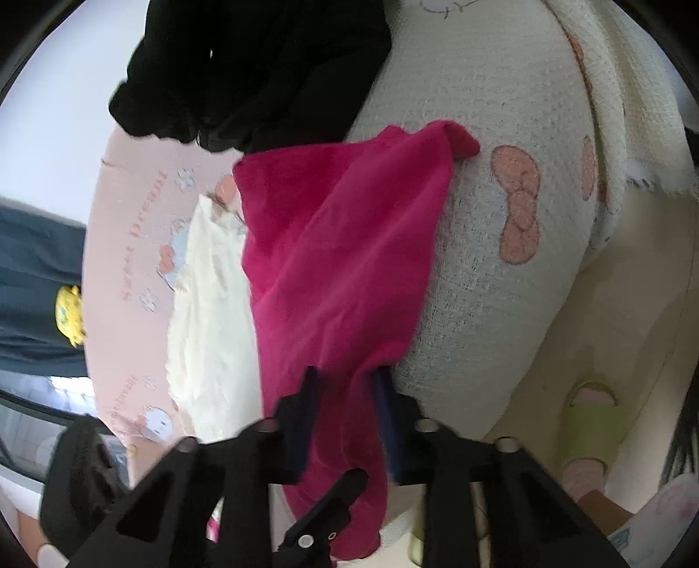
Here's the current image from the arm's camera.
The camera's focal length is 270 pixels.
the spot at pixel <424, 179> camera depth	0.109 m
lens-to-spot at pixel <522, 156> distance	0.097 m
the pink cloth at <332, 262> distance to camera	0.140 m
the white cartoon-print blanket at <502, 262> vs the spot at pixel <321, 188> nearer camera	the white cartoon-print blanket at <502, 262>
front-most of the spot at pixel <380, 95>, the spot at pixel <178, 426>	the spot at pixel <380, 95>
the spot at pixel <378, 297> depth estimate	0.113 m
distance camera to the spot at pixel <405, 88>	0.138 m
